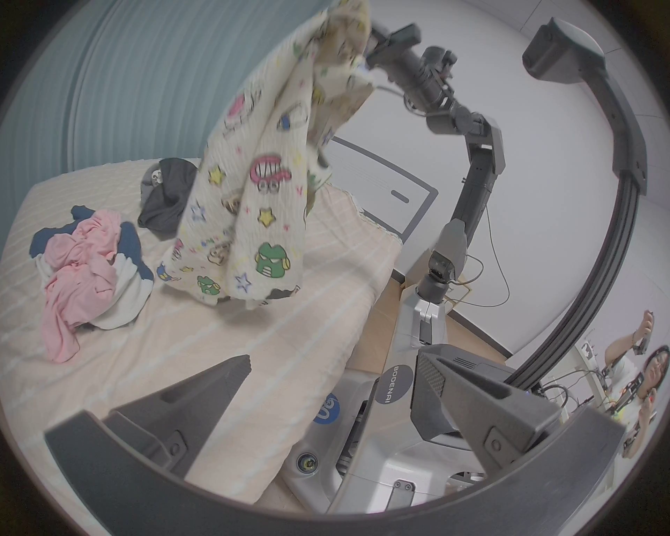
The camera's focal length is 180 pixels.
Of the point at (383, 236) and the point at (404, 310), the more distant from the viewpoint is the point at (383, 236).
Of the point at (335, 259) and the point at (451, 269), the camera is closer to the point at (451, 269).
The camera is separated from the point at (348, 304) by 526 mm.
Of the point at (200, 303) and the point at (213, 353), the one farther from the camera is the point at (200, 303).
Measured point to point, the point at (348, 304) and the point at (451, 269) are 298 mm apart.
